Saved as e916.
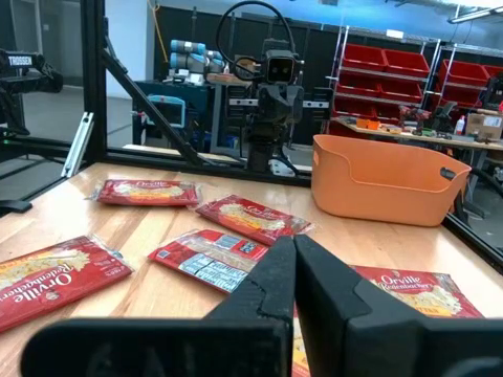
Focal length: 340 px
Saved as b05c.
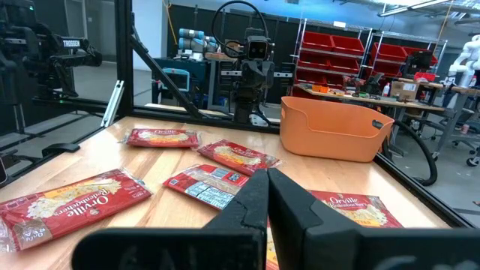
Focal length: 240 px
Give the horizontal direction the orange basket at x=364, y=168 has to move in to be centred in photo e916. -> Left.
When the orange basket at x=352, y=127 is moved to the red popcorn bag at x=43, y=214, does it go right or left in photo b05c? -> Left.
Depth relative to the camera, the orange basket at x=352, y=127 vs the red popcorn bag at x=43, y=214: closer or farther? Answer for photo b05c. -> Farther.
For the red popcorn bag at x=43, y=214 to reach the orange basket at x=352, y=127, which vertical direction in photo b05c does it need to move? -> Up.
